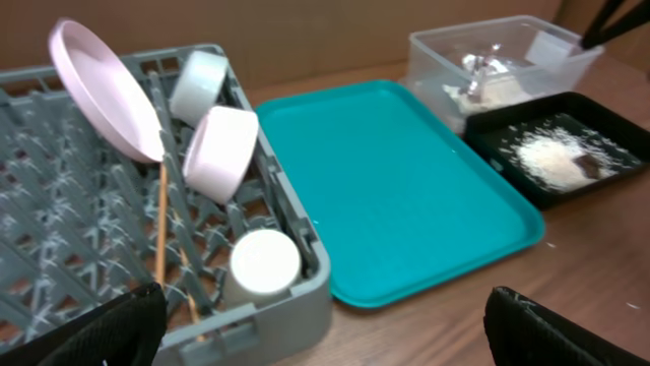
[INFO] closer to camera (the small round white cup near (204, 72) vs the shallow black tray near (495, 126)): The small round white cup
[INFO] the small round white cup near (204, 72) grasp width: 0.056 m
[INFO] distance the small round white cup near (204, 72) to the shallow black tray near (495, 126): 0.478 m
[INFO] longest side of the small round white cup near (204, 72): 0.102 m
[INFO] the teal tray near (418, 215) depth: 0.441 m
